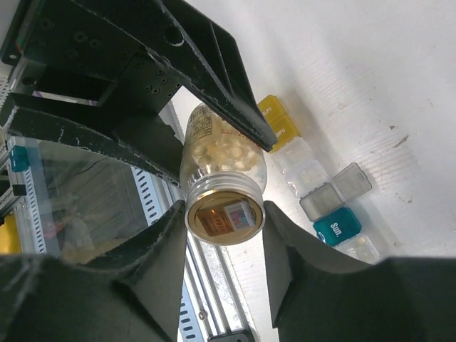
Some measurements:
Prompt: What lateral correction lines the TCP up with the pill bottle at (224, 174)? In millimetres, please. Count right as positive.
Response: -1

